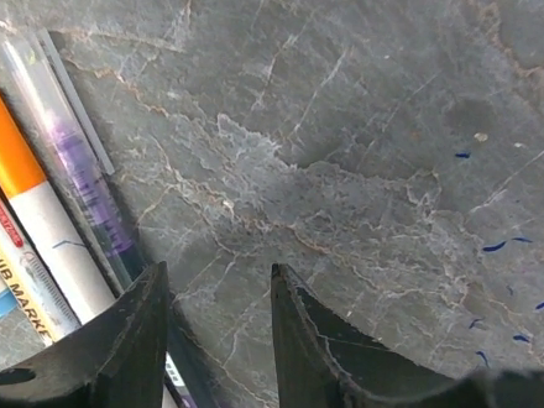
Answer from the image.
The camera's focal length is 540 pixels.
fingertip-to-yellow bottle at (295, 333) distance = no yellow bottle in this image
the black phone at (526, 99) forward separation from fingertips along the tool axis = not visible
pixel of the purple pen = (76, 163)
